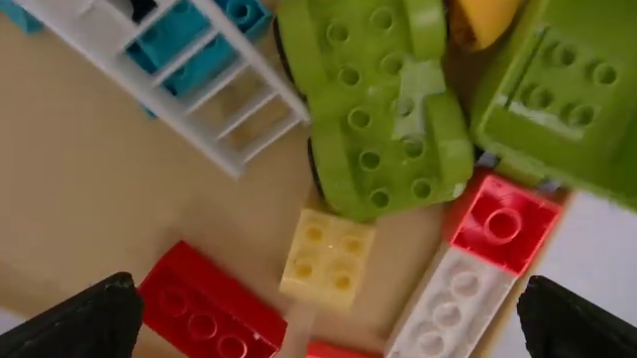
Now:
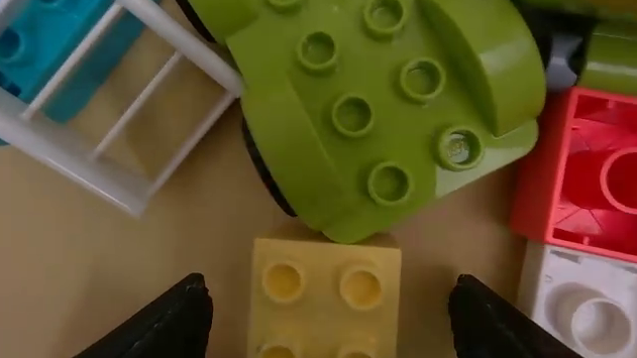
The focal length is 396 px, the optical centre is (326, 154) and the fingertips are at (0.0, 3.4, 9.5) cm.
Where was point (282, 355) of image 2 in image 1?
[305, 267]
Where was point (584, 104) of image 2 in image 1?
[491, 182]
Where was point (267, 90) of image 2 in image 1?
[326, 132]
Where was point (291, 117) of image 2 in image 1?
[336, 151]
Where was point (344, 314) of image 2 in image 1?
[340, 255]
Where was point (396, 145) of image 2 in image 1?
[388, 179]
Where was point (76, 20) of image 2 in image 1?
[217, 61]
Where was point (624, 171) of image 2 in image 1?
[499, 220]
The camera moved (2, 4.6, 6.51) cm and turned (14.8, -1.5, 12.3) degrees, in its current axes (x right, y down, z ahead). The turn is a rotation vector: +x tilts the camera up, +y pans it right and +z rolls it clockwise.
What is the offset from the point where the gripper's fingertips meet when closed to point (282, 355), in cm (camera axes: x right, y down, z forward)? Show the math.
In image 1: (305, 267)
Lens distortion: small
Without the rotation = (305, 267) rotated by (-14.8, 1.5, -12.3) degrees = (353, 390)
Shift in x = 353 - 282 = 71 px
Pixels from centre = 353 - 326 = 27 px
Depth = (focal length * move right - pixels from centre * move ahead) / shift = (396 * 2 - 27 * 6.51) / 71 = (792 - 175.77) / 71 = 616.23 / 71 = 8.7 cm
Right of the camera = (x - centre x) * depth / focal length = (282 - 326) * 8.7 / 396 = -1.0 cm
Down from the camera = (y - centre y) * depth / focal length = (355 - 154) * 8.7 / 396 = 4.4 cm
Offset = (right, down, depth) - fingertips = (-1.0, 4.4, 8.7) - (0.0, 3.4, 9.5) = (-1.0, 1.0, -0.8) cm
Would the fingertips close on that exact spot? yes
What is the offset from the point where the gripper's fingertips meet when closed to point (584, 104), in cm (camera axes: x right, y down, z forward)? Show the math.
In image 1: (491, 182)
Lens distortion: small
Without the rotation = (491, 182) rotated by (-14.8, 1.5, -12.3) degrees = (524, 249)
Shift in y = 249 - 104 = 145 px
Pixels from centre = 249 - 154 = 95 px
Depth = (focal length * move down - pixels from centre * move ahead) / shift = (396 * 4.6 - 95 * 6.51) / 145 = (1821.6 - 618.45) / 145 = 1203.15 / 145 = 8.3 cm
Right of the camera = (x - centre x) * depth / focal length = (584 - 326) * 8.3 / 396 = 5.4 cm
Down from the camera = (y - centre y) * depth / focal length = (104 - 154) * 8.3 / 396 = -1.0 cm
Offset = (right, down, depth) - fingertips = (5.4, -1.0, 8.3) - (0.0, 3.4, 9.5) = (5.4, -4.4, -1.2) cm
Would the fingertips close on that exact spot? no
